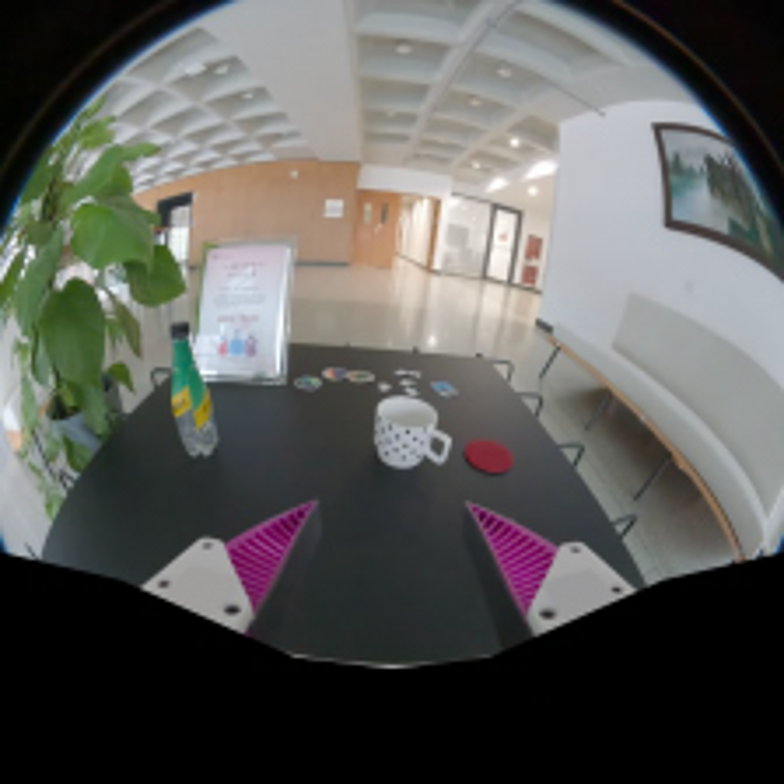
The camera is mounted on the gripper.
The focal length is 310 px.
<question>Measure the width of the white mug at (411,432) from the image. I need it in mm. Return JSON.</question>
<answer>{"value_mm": 98}</answer>
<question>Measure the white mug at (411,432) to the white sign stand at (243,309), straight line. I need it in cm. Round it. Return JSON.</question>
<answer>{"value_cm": 47}</answer>
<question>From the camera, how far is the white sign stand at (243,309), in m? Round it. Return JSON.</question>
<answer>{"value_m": 0.61}</answer>
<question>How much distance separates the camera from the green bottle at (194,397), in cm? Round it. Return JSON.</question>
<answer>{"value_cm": 36}</answer>
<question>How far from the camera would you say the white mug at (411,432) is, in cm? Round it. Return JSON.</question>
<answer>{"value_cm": 42}</answer>
